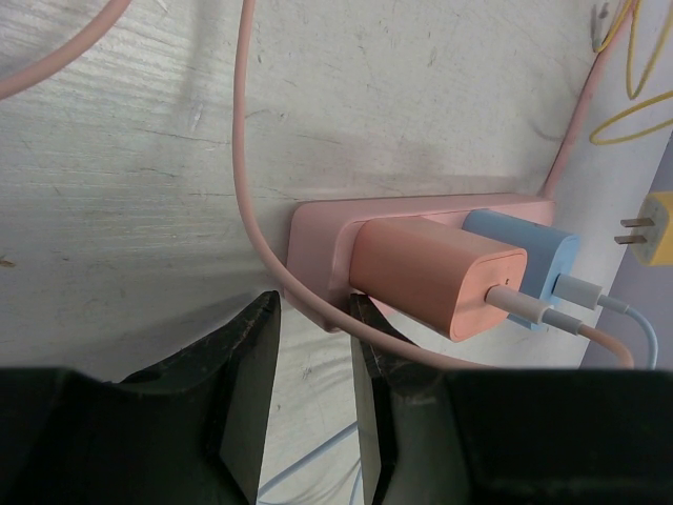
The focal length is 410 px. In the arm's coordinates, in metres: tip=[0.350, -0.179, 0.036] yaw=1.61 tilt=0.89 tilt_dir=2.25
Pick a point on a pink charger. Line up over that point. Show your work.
Pink charger: pixel (431, 274)
Where the gripper would land: (313, 303)
Offset right in the image ≈ 0.010 m
Offset up in the image ≈ 0.022 m
Image right, in the arm's axes = (cos(yaw), sin(yaw)) = (cos(1.61), sin(1.61)) = (-0.039, 0.999)
Image up, in the arm's axes = (-sin(yaw), cos(yaw)) = (-0.999, -0.039)
Move = offset right * image right + offset up * image up = 0.010 * (-0.039, 0.999) + 0.022 * (-0.999, -0.039) = (-0.022, 0.009) m
Goal = tip + move = (0.350, -0.179) + (-0.022, 0.009) = (0.328, -0.170) m
Length of the move = sqrt((-0.022)^2 + 0.009^2) = 0.024 m
Lined up before moving (within 0.02 m)? 0.024 >= 0.02, so no
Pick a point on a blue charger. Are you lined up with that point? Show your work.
Blue charger: pixel (545, 256)
Where the gripper would land: (313, 303)
Offset right in the image ≈ 0.079 m
Offset up in the image ≈ 0.010 m
Image right, in the arm's axes = (cos(yaw), sin(yaw)) = (cos(1.61), sin(1.61)) = (-0.039, 0.999)
Image up, in the arm's axes = (-sin(yaw), cos(yaw)) = (-0.999, -0.039)
Move = offset right * image right + offset up * image up = 0.079 * (-0.039, 0.999) + 0.010 * (-0.999, -0.039) = (-0.013, 0.079) m
Goal = tip + move = (0.350, -0.179) + (-0.013, 0.079) = (0.337, -0.100) m
Length of the move = sqrt((-0.013)^2 + 0.079^2) = 0.080 m
Lined up (within 0.02 m)? 0.080 >= 0.02, so no
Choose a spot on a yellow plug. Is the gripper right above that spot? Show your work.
Yellow plug: pixel (657, 226)
Where the gripper would land: (313, 303)
Offset right in the image ≈ 0.198 m
Offset up in the image ≈ -0.002 m
Image right, in the arm's axes = (cos(yaw), sin(yaw)) = (cos(1.61), sin(1.61)) = (-0.039, 0.999)
Image up, in the arm's axes = (-sin(yaw), cos(yaw)) = (-0.999, -0.039)
Move = offset right * image right + offset up * image up = 0.198 * (-0.039, 0.999) + (-0.002) * (-0.999, -0.039) = (-0.006, 0.198) m
Goal = tip + move = (0.350, -0.179) + (-0.006, 0.198) = (0.344, 0.019) m
Length of the move = sqrt((-0.006)^2 + 0.198^2) = 0.198 m
Lined up (within 0.02 m)? 0.198 >= 0.02, so no
